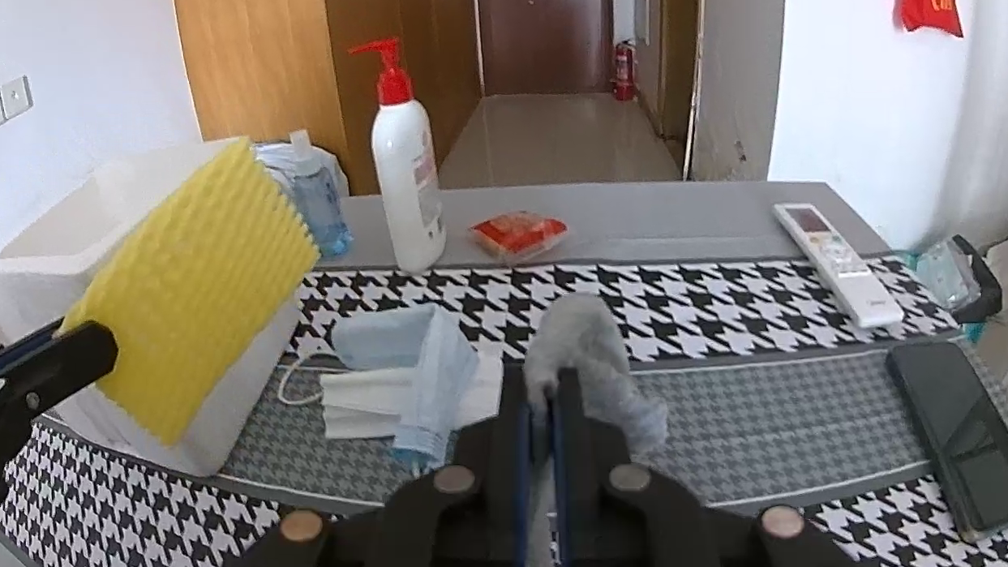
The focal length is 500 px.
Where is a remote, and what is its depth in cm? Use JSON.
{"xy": [834, 262], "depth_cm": 37.4}
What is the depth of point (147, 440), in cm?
22.4
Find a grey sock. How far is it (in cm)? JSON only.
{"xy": [603, 351], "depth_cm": 13.1}
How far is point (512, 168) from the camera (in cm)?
254.7
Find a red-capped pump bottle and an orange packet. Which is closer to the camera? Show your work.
Red-capped pump bottle: pixel (409, 181), depth ≈ 38.7 cm
Orange packet: pixel (518, 234), depth ≈ 43.3 cm
Comparison: 38.7 < 43.3
Closer: red-capped pump bottle
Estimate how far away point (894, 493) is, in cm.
20.9
